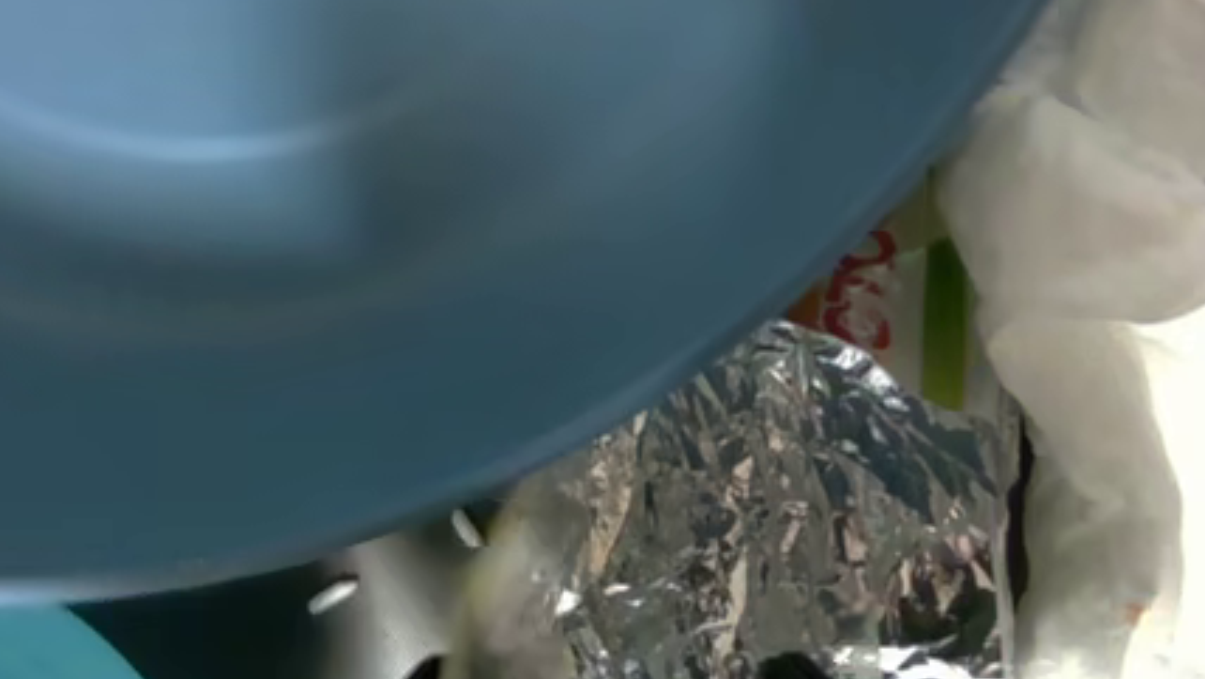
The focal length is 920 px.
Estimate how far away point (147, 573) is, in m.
0.075
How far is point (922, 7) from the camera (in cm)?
8.2
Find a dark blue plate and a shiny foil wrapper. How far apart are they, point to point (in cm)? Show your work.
Dark blue plate: at (260, 181), depth ~ 11.7 cm
Shiny foil wrapper: at (772, 522), depth ~ 9.9 cm
Offset across the image ~ 7.5 cm
Depth offset = 11.7 - 9.9 = 1.8 cm
Straight-line distance = sqrt(offset across the image**2 + depth offset**2) = sqrt(7.5**2 + 1.8**2) = 7.7 cm
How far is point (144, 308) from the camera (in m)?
0.113
